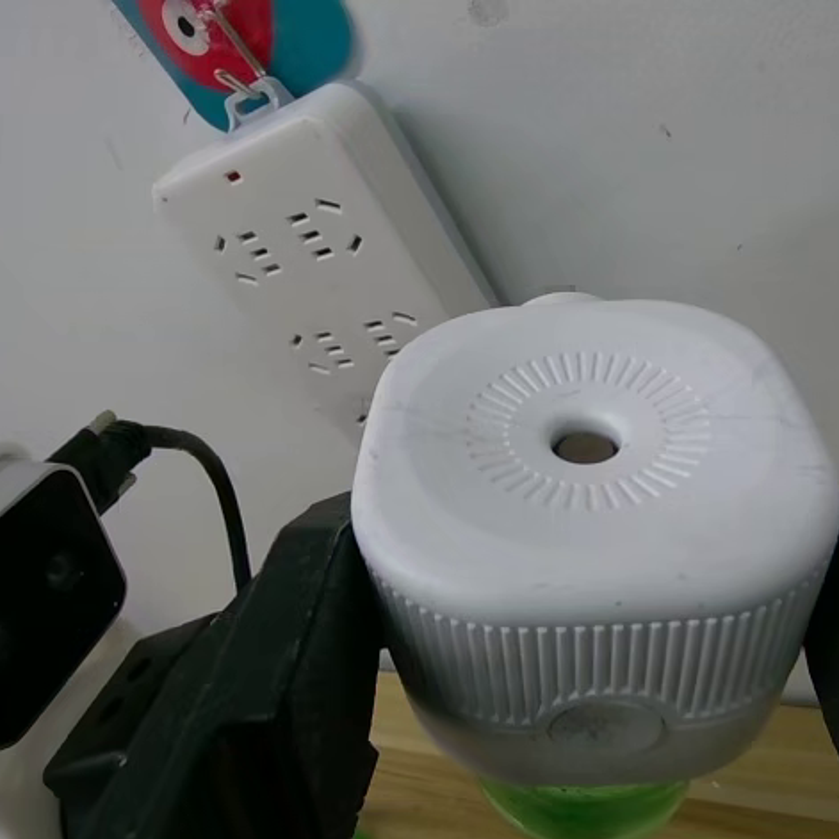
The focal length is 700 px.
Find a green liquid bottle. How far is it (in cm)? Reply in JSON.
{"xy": [565, 818], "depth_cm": 10.2}
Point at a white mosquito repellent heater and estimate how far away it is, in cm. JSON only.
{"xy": [597, 488], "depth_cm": 7.9}
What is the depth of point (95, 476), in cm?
16.6
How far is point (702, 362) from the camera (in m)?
0.09
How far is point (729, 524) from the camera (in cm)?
7.2
